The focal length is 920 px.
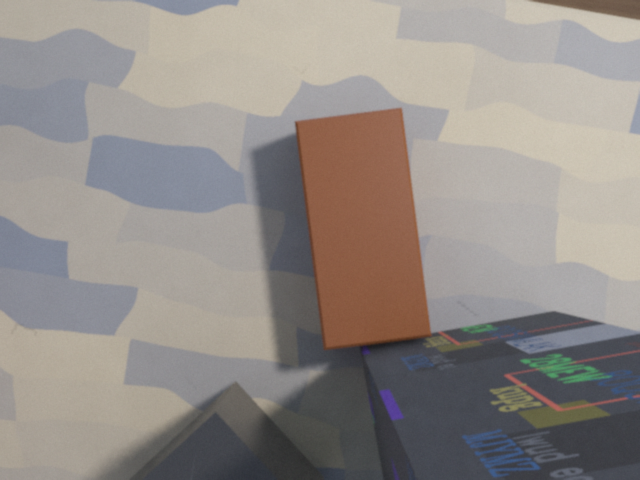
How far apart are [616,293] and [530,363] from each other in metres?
0.107

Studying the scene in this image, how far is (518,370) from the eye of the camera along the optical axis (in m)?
0.187

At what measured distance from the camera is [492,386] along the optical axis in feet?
0.571

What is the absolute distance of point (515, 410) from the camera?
0.149m

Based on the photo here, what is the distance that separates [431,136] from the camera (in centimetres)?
28.9

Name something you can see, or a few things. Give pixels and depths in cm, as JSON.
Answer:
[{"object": "box", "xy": [362, 228], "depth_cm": 26.3}]

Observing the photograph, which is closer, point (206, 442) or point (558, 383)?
point (558, 383)

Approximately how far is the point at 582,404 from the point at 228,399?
13.2cm

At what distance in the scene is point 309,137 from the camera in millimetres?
264

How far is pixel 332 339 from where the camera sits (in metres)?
0.263

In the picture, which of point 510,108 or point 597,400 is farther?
point 510,108

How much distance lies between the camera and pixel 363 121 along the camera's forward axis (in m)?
0.264

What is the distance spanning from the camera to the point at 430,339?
0.886ft

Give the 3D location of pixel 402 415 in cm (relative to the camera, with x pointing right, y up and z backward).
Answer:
(1.4, -3.1, -16.2)

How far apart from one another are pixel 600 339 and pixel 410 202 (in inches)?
2.91

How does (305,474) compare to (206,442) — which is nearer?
(206,442)

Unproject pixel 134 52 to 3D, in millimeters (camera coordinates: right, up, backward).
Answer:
(-58, 59, -289)
